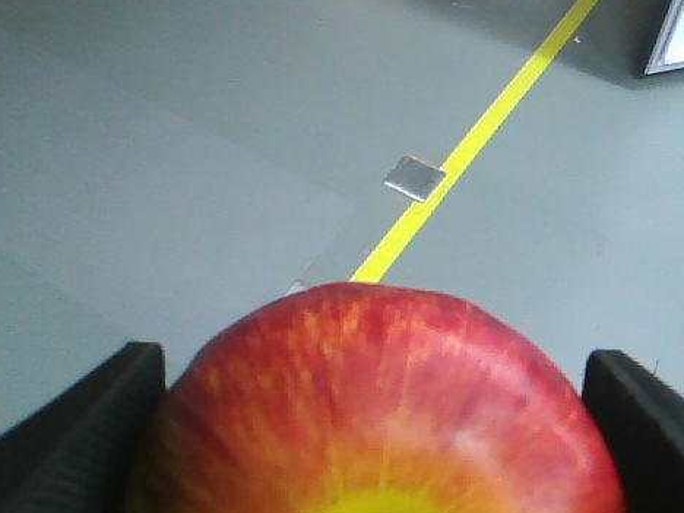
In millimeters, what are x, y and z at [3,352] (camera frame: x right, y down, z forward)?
(-672, 190, 1501)

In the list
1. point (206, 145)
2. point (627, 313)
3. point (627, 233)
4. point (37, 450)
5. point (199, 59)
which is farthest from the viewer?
point (199, 59)

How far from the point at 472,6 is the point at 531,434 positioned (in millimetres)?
2186

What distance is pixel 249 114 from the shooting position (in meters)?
1.878

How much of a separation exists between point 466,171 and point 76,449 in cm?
168.1

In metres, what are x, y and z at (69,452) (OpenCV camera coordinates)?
(-0.032, 0.023, 0.090)

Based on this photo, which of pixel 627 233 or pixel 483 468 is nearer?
pixel 483 468

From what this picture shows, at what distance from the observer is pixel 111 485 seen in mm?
102

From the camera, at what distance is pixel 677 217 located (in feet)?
5.282

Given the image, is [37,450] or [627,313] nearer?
[37,450]

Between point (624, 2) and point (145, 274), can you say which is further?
point (624, 2)

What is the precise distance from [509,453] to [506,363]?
0.013 metres

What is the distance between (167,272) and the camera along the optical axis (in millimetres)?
1591

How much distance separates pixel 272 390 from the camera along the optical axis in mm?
100

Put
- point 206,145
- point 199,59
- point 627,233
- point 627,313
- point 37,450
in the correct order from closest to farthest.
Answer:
point 37,450
point 627,313
point 627,233
point 206,145
point 199,59

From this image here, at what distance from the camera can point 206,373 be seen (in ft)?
0.355

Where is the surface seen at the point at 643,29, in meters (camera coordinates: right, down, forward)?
(0.859, -0.647, 2.004)

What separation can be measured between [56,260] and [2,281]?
0.113m

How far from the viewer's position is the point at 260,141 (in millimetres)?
1818

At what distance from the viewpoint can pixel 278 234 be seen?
1637 mm

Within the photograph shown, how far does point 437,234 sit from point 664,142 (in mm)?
639

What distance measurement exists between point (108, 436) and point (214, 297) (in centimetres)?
146.7

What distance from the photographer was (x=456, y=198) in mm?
1676
